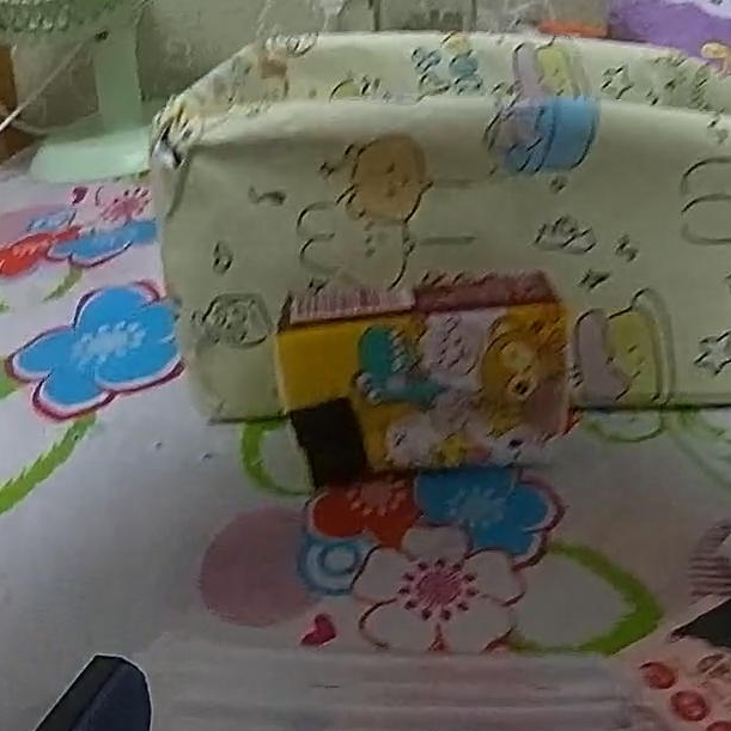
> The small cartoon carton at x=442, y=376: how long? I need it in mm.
73 millimetres.
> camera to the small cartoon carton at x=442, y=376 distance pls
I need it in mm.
182 millimetres.
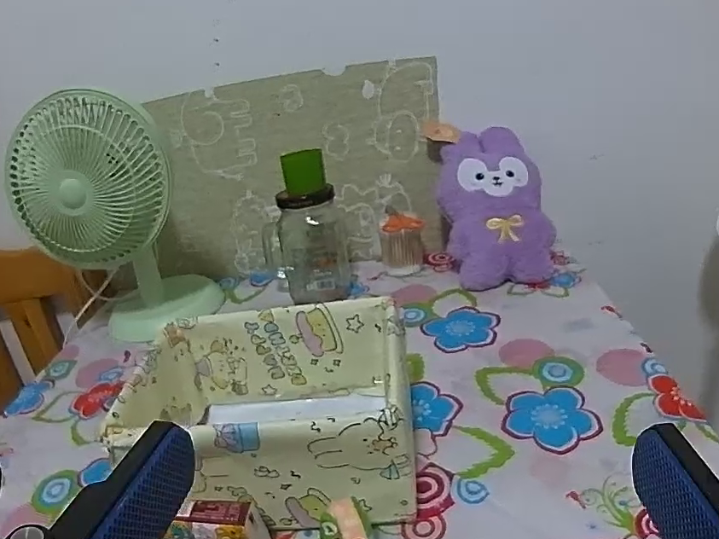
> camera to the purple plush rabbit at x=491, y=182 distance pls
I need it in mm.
640 millimetres.
